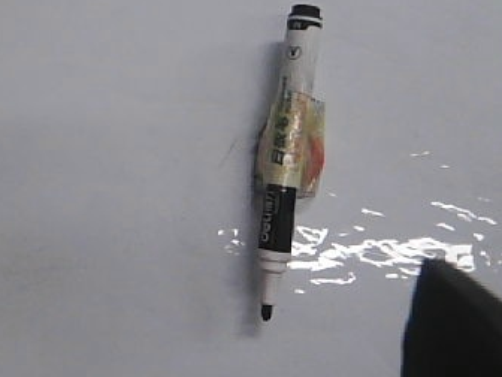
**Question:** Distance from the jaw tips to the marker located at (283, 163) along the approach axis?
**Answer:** About 0.186 m.

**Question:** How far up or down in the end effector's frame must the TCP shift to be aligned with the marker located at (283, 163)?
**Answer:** 0.066 m down.

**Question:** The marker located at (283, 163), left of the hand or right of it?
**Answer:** Right.

